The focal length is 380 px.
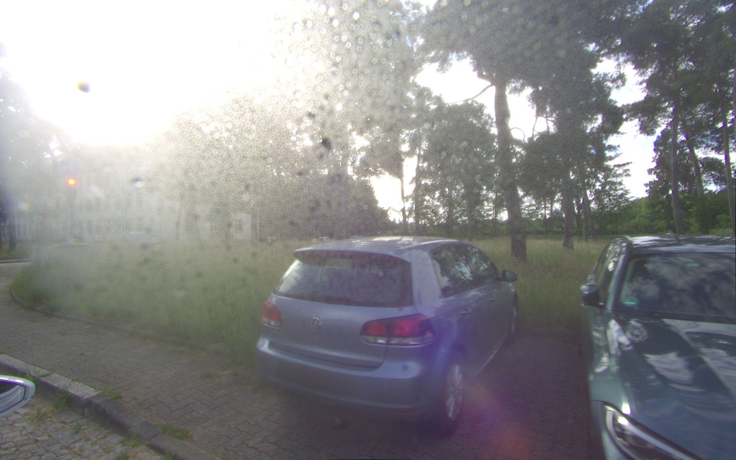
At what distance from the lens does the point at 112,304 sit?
6260 mm

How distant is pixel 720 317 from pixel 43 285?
1150 centimetres

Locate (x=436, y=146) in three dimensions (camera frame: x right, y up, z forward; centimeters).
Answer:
(117, 150, 651)

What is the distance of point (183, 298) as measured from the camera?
20.0 feet

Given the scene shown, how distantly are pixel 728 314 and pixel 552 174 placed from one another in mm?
4785

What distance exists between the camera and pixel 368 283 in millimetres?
3087

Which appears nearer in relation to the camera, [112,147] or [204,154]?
[112,147]

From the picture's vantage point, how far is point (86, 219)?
201 ft

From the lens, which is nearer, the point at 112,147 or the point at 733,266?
the point at 733,266

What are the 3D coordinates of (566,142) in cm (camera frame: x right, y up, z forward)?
(374, 171, 710)

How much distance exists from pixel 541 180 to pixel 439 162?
44.2 m

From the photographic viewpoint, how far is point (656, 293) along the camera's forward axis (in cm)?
338

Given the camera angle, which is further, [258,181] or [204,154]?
[204,154]

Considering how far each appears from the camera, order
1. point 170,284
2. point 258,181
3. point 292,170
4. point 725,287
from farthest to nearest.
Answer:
point 292,170 → point 258,181 → point 170,284 → point 725,287

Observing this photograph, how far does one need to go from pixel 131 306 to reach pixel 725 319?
7.86 m

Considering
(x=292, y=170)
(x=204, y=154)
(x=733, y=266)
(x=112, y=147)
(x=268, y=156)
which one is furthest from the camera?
(x=292, y=170)

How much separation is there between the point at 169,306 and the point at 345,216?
16289 mm

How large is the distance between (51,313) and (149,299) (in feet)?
8.00

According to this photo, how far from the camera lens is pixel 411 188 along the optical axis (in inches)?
2099

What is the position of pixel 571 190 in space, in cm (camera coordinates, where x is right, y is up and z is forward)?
(1107, 244, 2049)

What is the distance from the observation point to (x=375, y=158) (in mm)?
20843

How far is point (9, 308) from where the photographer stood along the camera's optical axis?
303 inches

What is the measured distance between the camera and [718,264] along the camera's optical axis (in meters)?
2.77
